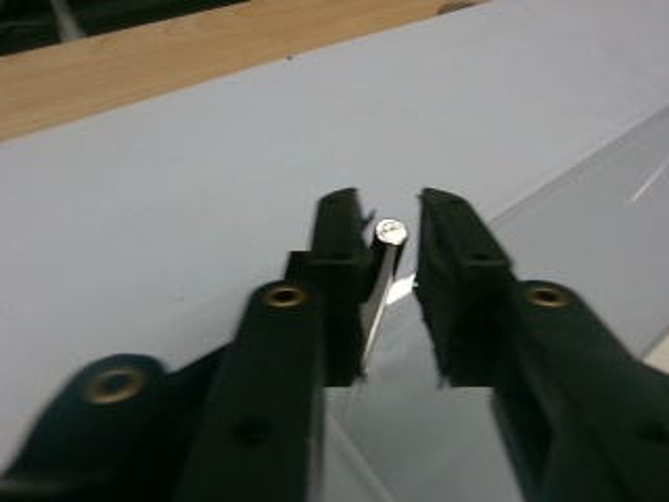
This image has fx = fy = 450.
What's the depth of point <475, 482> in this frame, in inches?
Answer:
4.5
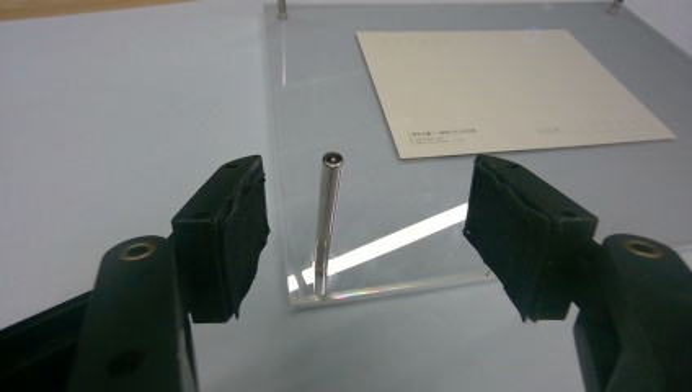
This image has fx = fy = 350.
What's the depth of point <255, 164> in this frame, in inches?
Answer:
3.7
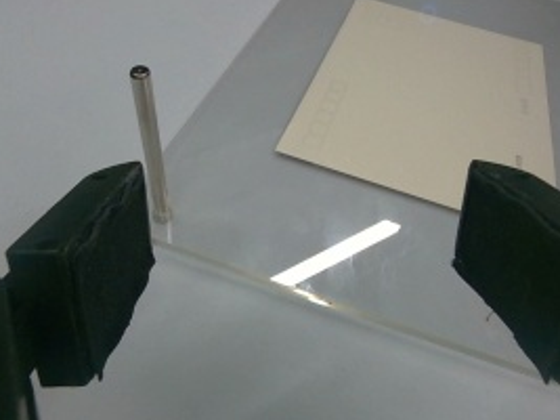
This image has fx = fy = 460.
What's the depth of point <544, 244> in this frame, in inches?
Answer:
3.1
